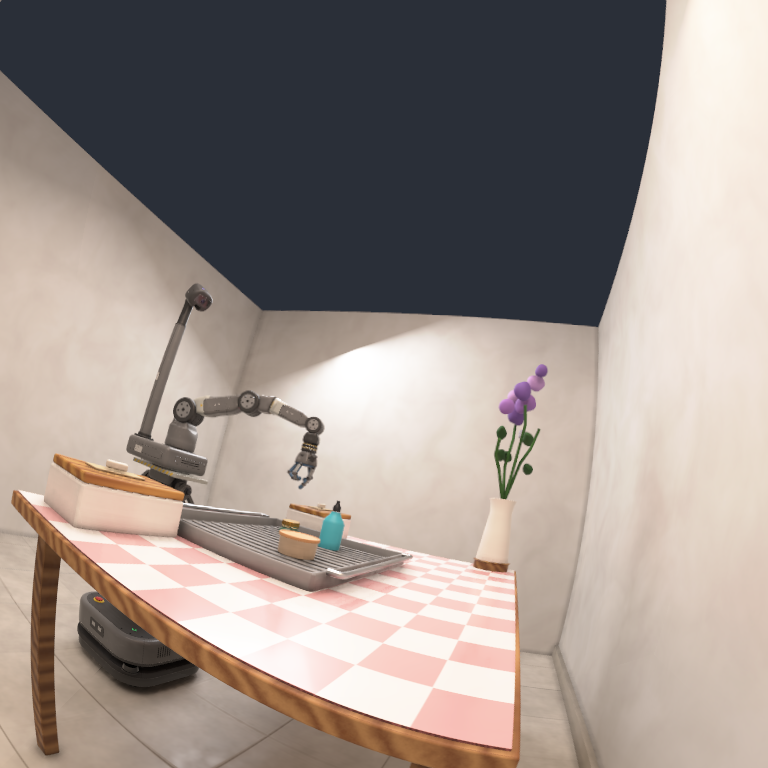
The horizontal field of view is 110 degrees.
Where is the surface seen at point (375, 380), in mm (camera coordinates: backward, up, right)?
(-3436, 30, -73)

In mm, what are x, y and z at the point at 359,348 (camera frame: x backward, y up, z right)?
(-3595, 321, -221)

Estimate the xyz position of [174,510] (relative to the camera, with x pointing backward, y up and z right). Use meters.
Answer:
(-0.834, -0.303, -0.502)

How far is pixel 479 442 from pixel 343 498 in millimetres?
1184

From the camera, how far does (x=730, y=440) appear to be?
710 mm

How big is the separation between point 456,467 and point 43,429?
118.63 inches

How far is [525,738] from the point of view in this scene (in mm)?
1146

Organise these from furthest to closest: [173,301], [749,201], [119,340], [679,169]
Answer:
[173,301]
[119,340]
[679,169]
[749,201]

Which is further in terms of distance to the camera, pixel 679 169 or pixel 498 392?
pixel 498 392

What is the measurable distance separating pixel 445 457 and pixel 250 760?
2.470 m

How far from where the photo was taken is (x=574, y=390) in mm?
2868

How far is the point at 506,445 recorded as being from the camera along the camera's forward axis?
9.530 feet

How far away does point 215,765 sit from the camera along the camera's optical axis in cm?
72.3

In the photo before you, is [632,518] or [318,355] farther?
[318,355]

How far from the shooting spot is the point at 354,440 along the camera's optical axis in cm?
330.8

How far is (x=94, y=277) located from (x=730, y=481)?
3.423 m

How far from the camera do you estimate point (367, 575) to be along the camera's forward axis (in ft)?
3.341

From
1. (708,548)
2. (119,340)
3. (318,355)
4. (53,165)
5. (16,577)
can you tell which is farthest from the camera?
(318,355)

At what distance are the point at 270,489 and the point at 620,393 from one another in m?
2.887

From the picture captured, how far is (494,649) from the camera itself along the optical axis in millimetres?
546

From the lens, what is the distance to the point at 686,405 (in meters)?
1.033

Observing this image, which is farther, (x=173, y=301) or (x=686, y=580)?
(x=173, y=301)

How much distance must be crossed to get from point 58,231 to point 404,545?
337.7 centimetres
